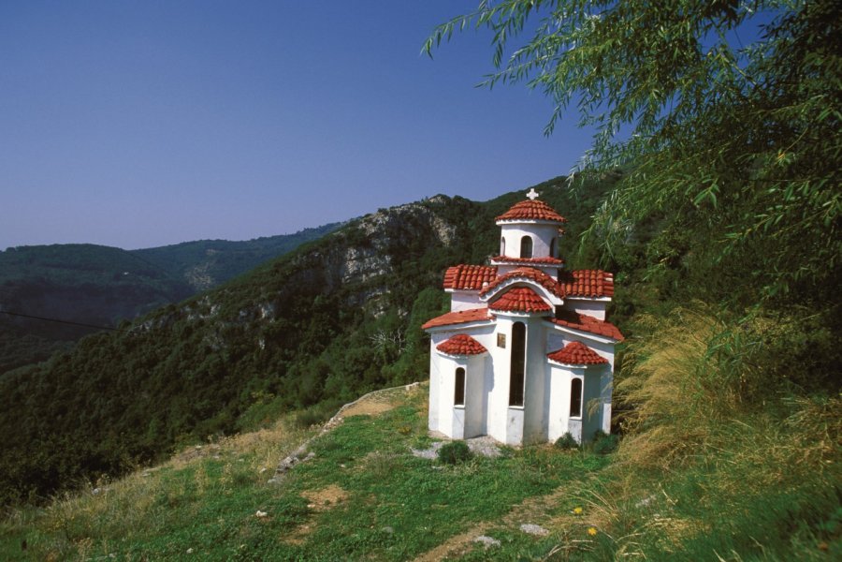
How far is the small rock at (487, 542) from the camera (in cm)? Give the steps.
Edges: (474, 539), (500, 544)
True span ≈ 37.6 cm
Span in pixels = √((500 − 474)² + (544 − 539)²) = 26 px
Focal length ≈ 410 px
Depth = focal length × true span ÷ span in pixels = 410 × 37.6 ÷ 26 = 592.9 cm
